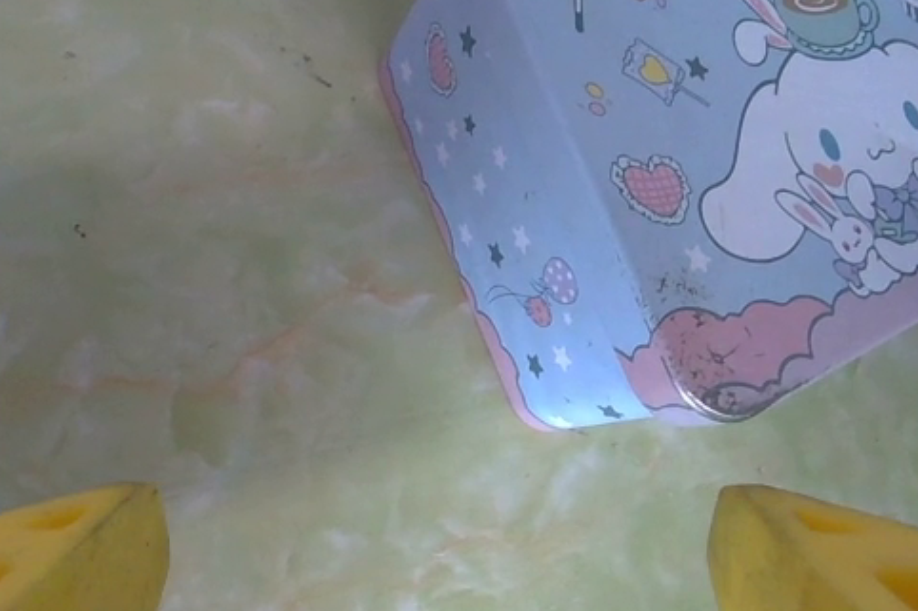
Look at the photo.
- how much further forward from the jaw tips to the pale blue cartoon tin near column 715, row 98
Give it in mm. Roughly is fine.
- 97 mm
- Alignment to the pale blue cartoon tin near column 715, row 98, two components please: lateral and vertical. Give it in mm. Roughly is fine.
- 62 mm right / 18 mm up
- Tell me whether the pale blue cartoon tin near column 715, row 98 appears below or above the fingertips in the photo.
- above
